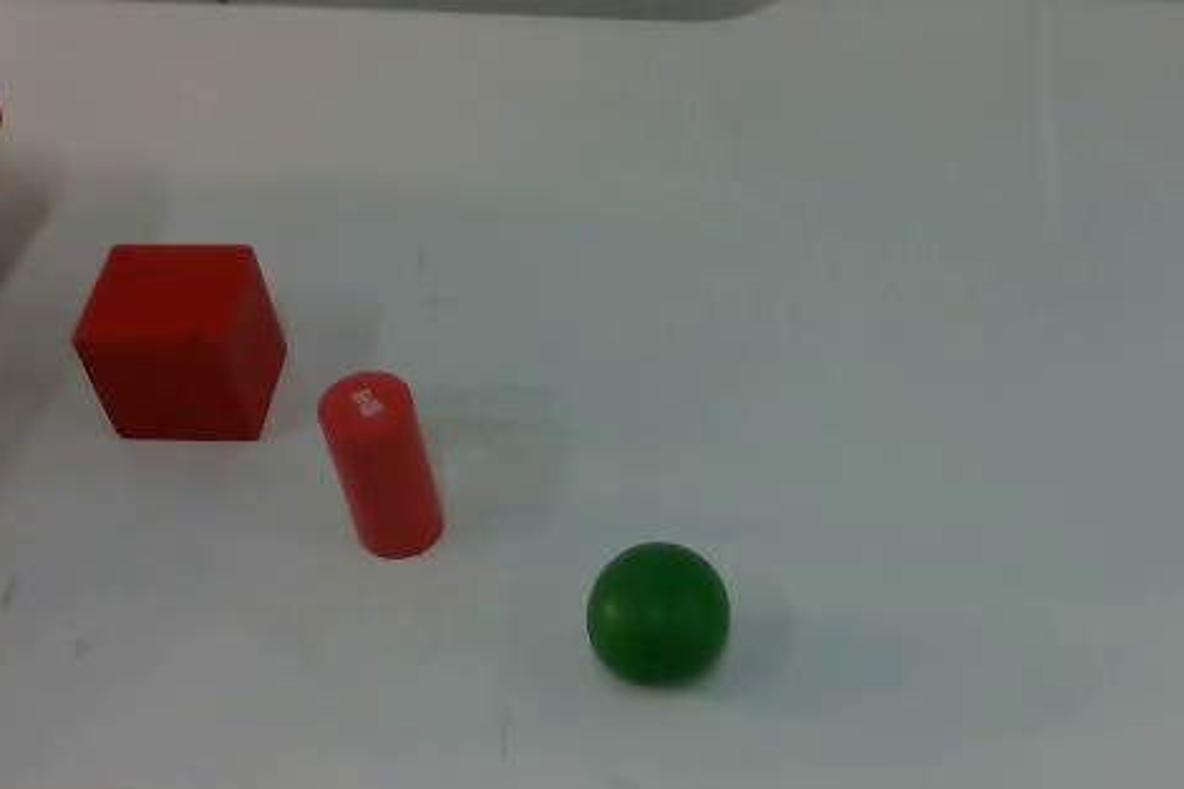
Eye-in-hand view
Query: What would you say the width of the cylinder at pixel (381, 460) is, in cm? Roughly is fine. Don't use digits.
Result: three centimetres
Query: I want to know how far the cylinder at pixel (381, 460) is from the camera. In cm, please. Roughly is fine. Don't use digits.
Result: forty-eight centimetres
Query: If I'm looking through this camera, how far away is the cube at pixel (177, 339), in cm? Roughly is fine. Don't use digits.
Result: fifty-one centimetres
